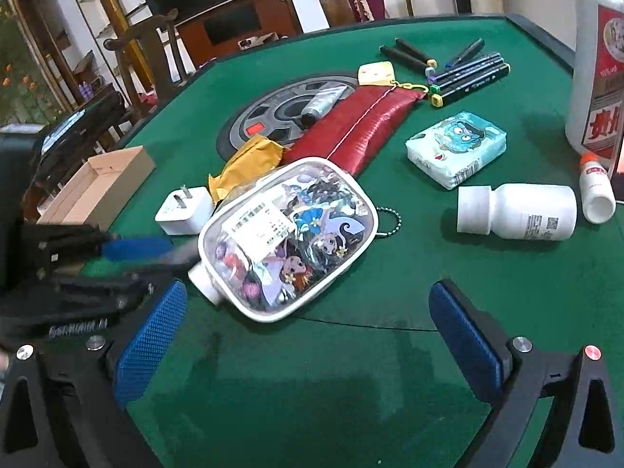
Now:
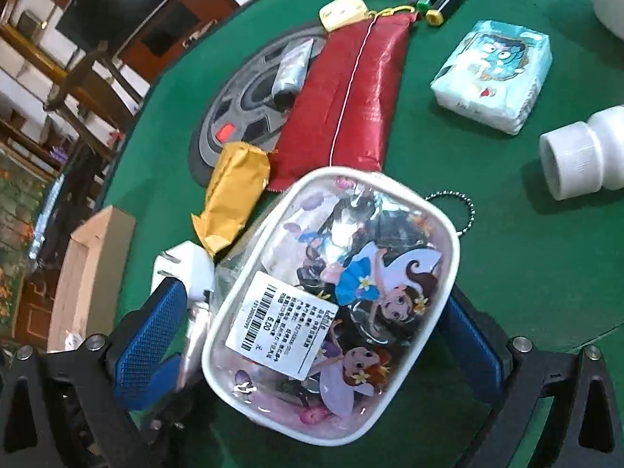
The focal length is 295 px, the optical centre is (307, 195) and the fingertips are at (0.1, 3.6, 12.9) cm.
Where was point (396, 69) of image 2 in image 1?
[390, 127]
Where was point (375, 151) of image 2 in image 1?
[352, 170]
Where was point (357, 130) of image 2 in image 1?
[346, 154]
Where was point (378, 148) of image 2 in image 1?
[355, 169]
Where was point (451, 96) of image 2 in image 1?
[415, 152]
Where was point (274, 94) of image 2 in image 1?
[302, 114]
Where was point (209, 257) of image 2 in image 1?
[213, 203]
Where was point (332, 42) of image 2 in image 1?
[357, 93]
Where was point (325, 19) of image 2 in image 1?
[361, 75]
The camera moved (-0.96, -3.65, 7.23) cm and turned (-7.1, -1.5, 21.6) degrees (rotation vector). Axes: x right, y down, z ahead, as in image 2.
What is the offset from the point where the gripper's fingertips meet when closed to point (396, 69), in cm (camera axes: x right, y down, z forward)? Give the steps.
Match in image 1: (390, 127)
Lens distortion: too large to triangulate
Estimated depth: about 18.0 cm
Right of the camera: about 6.1 cm
Down from the camera: about -8.5 cm
From the fingertips = (right, down, depth) - fingertips = (6.1, -8.5, 18.0) - (0.1, 3.6, 12.9) = (6.0, -12.1, 5.1) cm
Between the fingers? no
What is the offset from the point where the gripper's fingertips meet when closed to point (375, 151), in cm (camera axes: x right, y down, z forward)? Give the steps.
Match in image 1: (352, 170)
Lens distortion: small
Corrected for the turn = (352, 170) rotated by (7.1, 1.5, -21.6) degrees = (341, 116)
Shift in y = 116 - 151 = -35 px
Pixels from centre = 116 - 195 = -79 px
Depth = (focal length * move down - pixels from centre * move ahead) / shift = (295 * (-3.65) - (-79) * 7.23) / (-35) = (-1076.75 - (-571.17)) / (-35) = -505.58 / (-35) = 14.4 cm
Right of the camera = (x - centre x) * depth / focal length = (375 - 307) * 14.4 / 295 = 3.3 cm
Down from the camera = (y - centre y) * depth / focal length = (151 - 195) * 14.4 / 295 = -2.1 cm
From the fingertips = (right, down, depth) - fingertips = (3.3, -2.1, 14.4) - (0.1, 3.6, 12.9) = (3.2, -5.7, 1.5) cm
Between the fingers? no
